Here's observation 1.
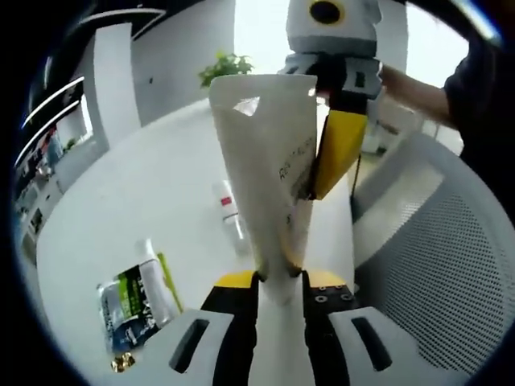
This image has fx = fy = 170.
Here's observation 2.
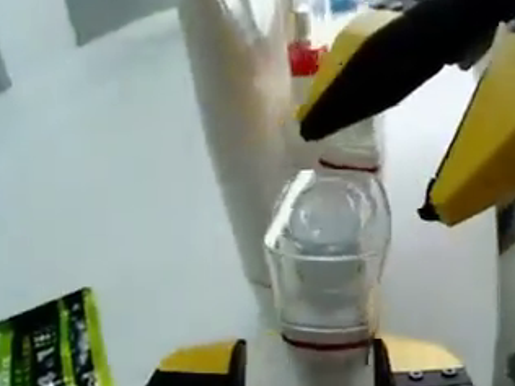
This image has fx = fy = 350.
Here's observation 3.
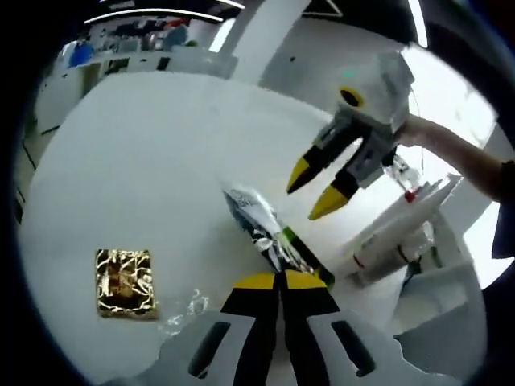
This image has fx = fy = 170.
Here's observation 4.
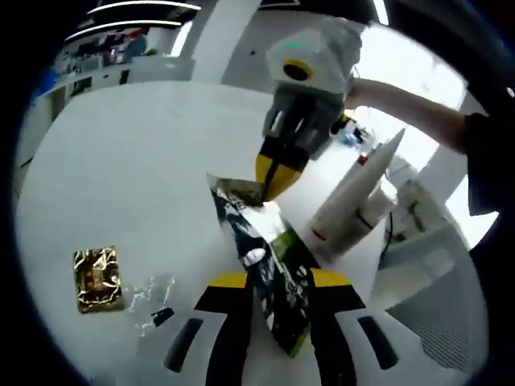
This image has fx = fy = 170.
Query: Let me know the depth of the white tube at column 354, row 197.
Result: approximately 0.155 m
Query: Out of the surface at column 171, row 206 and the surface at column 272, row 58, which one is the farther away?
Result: the surface at column 171, row 206
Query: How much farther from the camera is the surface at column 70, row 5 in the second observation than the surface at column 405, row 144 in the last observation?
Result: 0.658 m
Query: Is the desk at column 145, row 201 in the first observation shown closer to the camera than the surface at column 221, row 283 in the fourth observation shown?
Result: nope
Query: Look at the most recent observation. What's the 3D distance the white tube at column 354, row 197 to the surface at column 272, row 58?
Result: approximately 0.150 m
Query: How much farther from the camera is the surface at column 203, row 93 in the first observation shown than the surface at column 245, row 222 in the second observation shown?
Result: 1.905 m
